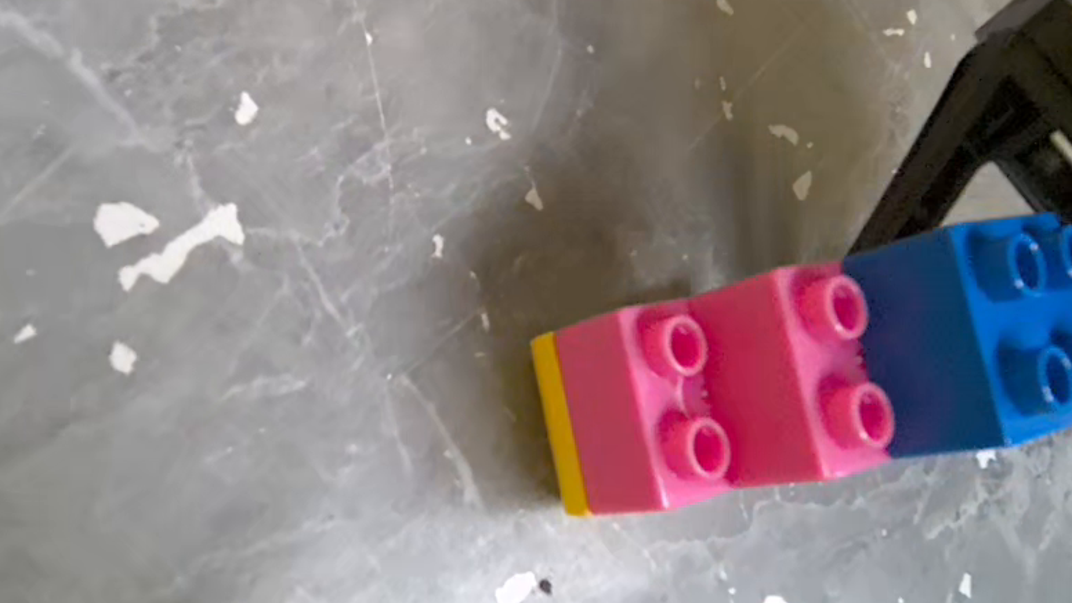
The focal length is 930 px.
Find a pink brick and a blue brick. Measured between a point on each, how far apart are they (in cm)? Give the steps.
Pink brick: pixel (797, 404), depth ≈ 14.2 cm
Blue brick: pixel (991, 358), depth ≈ 13.4 cm
Offset across the image ≈ 2.6 cm
Depth offset = 14.2 − 13.4 = 0.8 cm
Total distance = √(offset across the image² + depth offset²) = √(2.6² + 0.8²) = 2.7 cm
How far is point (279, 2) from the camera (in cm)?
17.5
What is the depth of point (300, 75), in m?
0.173
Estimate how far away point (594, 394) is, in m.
0.159
